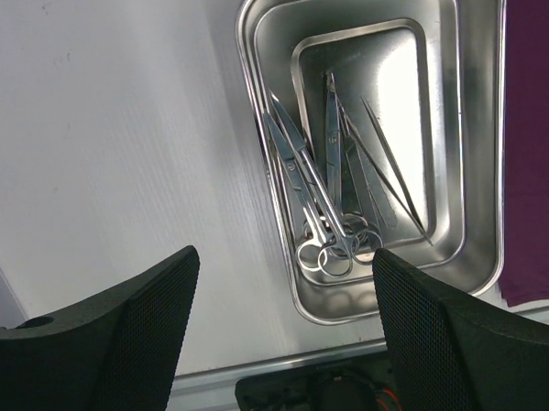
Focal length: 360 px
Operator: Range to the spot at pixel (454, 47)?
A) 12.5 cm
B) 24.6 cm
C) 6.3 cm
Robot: B
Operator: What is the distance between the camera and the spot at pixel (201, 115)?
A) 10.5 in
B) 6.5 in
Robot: A
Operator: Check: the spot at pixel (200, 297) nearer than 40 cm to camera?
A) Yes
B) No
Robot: A
